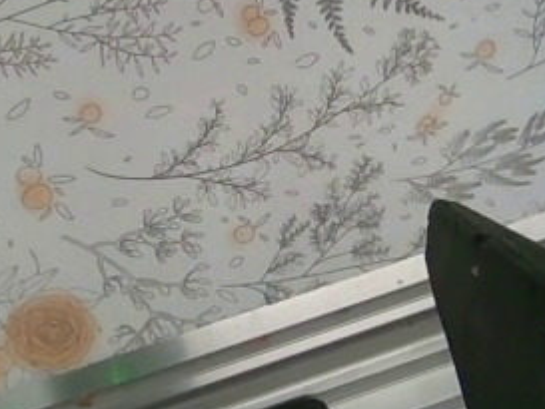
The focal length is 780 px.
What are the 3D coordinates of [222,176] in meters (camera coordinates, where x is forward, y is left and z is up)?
(0.347, 0.022, 0.013)

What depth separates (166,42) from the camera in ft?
1.043

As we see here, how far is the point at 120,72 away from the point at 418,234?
16.3 cm

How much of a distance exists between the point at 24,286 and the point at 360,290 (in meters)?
0.157

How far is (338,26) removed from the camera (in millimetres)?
336

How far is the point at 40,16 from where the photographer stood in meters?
0.299

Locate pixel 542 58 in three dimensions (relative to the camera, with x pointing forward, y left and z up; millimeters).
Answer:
(369, -122, 67)

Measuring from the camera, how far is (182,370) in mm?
378

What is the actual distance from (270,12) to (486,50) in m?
0.103

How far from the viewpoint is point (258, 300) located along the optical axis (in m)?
0.375

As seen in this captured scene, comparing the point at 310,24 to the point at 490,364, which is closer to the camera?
the point at 490,364

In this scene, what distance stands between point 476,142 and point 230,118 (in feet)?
0.388

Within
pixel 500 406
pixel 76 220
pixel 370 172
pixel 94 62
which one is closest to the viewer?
pixel 500 406

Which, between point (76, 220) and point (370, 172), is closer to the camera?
point (76, 220)

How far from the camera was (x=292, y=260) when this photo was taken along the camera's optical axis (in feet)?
1.220

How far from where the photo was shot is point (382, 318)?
399mm

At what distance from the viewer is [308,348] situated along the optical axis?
0.394 metres

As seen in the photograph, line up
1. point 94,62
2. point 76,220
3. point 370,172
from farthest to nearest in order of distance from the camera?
point 370,172, point 76,220, point 94,62

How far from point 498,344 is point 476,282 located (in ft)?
0.038

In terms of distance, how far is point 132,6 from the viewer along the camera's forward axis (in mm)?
308

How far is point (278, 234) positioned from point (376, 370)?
3.72 inches

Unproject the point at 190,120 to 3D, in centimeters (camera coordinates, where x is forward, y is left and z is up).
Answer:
(33.3, 3.5, 3.6)

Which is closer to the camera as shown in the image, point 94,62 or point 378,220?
point 94,62
